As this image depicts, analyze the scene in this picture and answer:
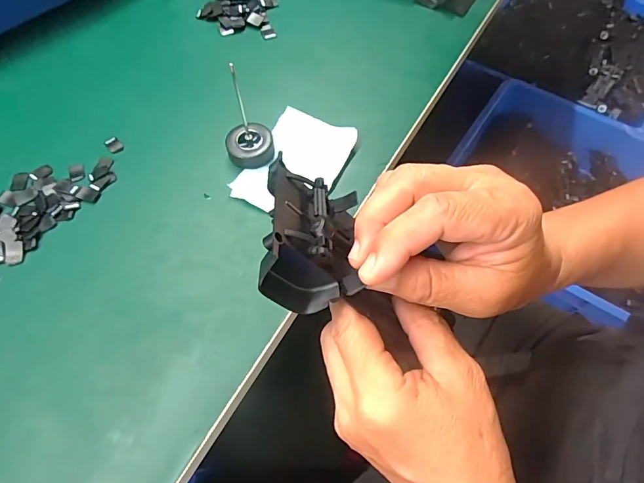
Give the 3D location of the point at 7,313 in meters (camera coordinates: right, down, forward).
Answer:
(-0.206, 0.047, 0.272)

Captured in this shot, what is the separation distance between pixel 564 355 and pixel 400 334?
22.4 cm

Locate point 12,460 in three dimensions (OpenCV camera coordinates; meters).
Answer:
(-0.172, 0.121, 0.230)

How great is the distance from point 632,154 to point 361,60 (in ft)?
2.99

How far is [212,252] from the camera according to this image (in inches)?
11.68

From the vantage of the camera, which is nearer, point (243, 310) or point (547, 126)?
point (243, 310)

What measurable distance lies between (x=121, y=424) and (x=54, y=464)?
0.124 ft

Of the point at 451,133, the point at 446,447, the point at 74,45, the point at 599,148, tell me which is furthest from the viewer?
the point at 451,133

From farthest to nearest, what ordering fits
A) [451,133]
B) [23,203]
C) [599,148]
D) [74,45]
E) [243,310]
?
[451,133] → [599,148] → [74,45] → [23,203] → [243,310]

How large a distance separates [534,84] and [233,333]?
107.6 centimetres

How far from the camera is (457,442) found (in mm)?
179

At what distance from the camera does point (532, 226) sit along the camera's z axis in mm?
185

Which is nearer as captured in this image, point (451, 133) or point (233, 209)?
point (233, 209)

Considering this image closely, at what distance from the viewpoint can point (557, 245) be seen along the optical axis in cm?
23.9

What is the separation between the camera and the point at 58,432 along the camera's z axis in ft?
0.78

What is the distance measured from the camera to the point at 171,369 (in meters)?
0.26

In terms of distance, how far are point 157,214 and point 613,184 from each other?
1.09m

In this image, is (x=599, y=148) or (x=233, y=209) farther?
(x=599, y=148)

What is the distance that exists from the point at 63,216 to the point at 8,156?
8.3 centimetres

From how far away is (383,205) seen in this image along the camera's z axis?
19.0 cm

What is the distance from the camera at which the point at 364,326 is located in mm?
200

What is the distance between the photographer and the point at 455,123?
45.80 inches

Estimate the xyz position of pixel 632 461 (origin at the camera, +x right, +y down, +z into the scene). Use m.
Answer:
(0.183, 0.130, 0.245)
